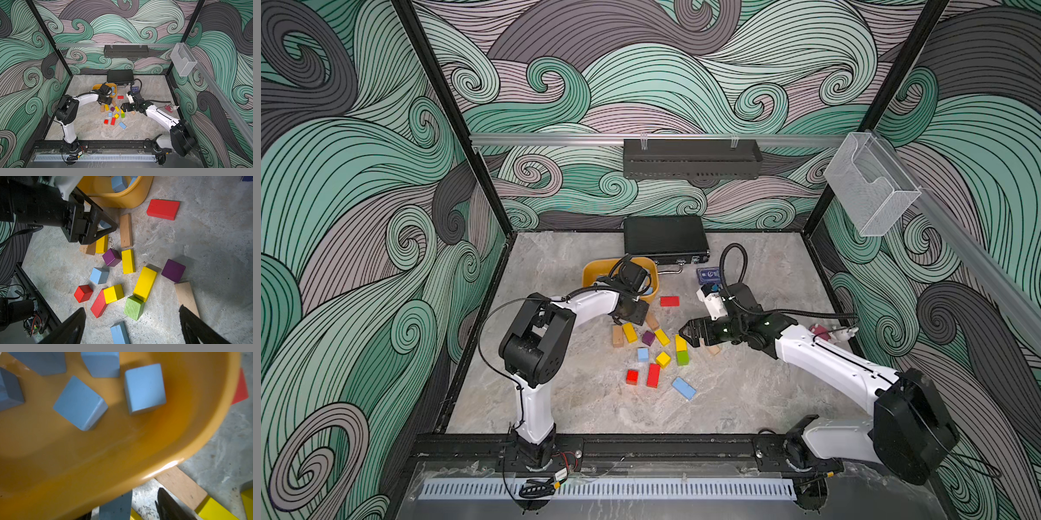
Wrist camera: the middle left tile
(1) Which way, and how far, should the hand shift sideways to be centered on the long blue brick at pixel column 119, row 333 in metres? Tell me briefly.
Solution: It comes to 0.023 metres left.
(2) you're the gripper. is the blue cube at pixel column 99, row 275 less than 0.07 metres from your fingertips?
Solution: no
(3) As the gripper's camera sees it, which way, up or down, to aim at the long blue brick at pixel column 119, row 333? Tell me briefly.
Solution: Down from the camera's view.
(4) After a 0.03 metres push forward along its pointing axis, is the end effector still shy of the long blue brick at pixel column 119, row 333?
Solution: yes
